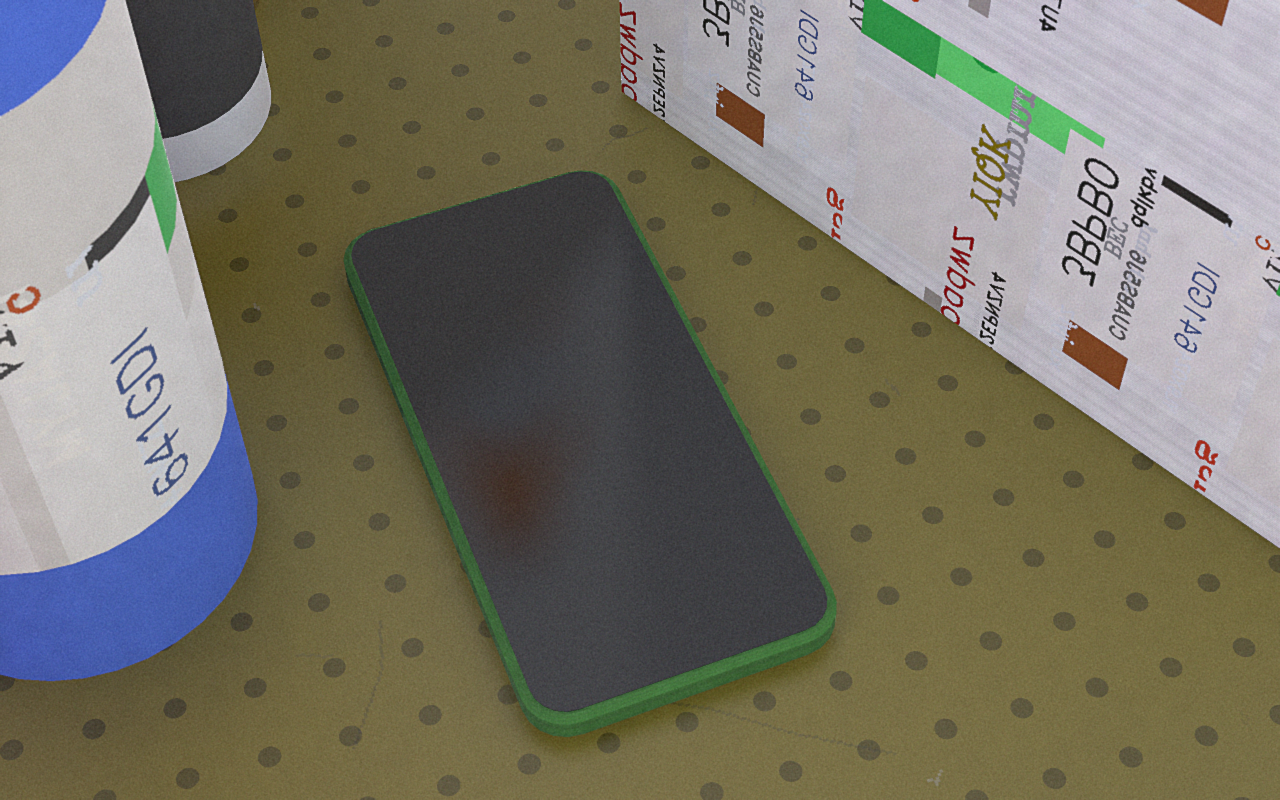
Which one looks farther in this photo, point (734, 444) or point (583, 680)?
point (734, 444)

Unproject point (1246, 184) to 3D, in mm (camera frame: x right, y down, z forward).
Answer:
(112, -40, 385)

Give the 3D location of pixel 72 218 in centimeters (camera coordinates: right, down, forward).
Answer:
(-9.2, -2.9, 33.6)

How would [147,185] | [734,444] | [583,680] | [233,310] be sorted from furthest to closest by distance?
[233,310]
[734,444]
[583,680]
[147,185]

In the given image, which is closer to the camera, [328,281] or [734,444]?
[734,444]

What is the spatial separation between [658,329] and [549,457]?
0.043 m

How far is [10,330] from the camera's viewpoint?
0.343 metres

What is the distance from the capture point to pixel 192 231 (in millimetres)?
500

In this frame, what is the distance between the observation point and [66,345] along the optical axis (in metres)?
0.353

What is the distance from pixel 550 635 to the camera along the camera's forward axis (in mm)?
421

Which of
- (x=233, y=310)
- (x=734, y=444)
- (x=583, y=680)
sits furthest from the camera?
(x=233, y=310)

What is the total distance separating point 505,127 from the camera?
521 millimetres

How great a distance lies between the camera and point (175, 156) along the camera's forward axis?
0.504 metres

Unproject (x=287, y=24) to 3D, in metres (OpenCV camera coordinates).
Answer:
(-0.092, -0.098, 0.544)

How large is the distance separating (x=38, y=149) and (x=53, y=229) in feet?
0.055

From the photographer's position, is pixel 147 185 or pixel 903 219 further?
pixel 903 219

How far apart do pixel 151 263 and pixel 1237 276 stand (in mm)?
204

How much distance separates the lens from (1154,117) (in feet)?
1.288

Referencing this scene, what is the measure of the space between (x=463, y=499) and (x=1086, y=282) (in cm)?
13.9

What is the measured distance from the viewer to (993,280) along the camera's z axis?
0.459 metres

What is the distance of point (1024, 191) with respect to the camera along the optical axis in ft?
1.422

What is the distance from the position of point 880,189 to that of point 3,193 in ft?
0.700
